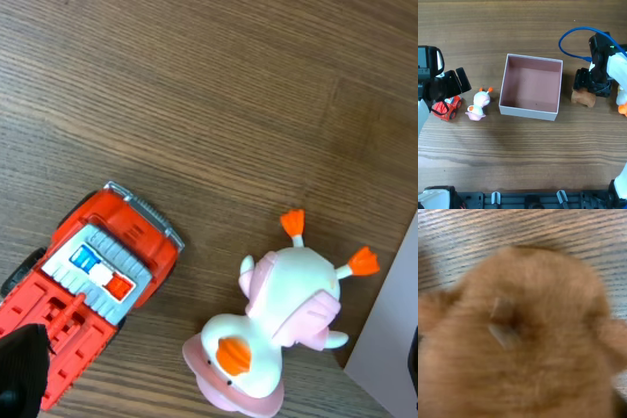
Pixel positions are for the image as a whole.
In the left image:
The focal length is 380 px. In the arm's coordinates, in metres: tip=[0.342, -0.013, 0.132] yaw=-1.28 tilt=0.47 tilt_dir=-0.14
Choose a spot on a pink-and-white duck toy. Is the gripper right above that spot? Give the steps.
Pink-and-white duck toy: at (279, 319)
Where the gripper would land: (181, 257)
Error right in the image ≈ 0.051 m
Error up in the image ≈ -0.030 m
Image right, in the arm's axes = (cos(yaw), sin(yaw)) = (cos(-1.28), sin(-1.28)) = (0.287, -0.958)
Image up, in the arm's axes = (-sin(yaw), cos(yaw)) = (0.958, 0.287)
Move = error right × image right + error up × image up = 0.051 × (0.287, -0.958) + (-0.030) × (0.958, 0.287) = (-0.014, -0.057) m
New position = tip + move = (0.342, -0.013) + (-0.014, -0.057) = (0.328, -0.070) m
Distance to move = √((-0.014)² + (-0.057)²) = 0.059 m
Lined up (within 0.02 m)? 0.059 ≥ 0.02, so no
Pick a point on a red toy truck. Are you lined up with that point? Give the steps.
Red toy truck: at (86, 279)
Where the gripper would land: (181, 257)
Error right in the image ≈ -0.046 m
Error up in the image ≈ 0.001 m
Image right, in the arm's axes = (cos(yaw), sin(yaw)) = (cos(-1.28), sin(-1.28)) = (0.287, -0.958)
Image up, in the arm's axes = (-sin(yaw), cos(yaw)) = (0.958, 0.287)
Move = error right × image right + error up × image up = -0.046 × (0.287, -0.958) + 0.001 × (0.958, 0.287) = (-0.012, 0.044) m
New position = tip + move = (0.342, -0.013) + (-0.012, 0.044) = (0.330, 0.031) m
Distance to move = √((-0.012)² + 0.044²) = 0.046 m
Lined up (within 0.02 m)? 0.046 ≥ 0.02, so no
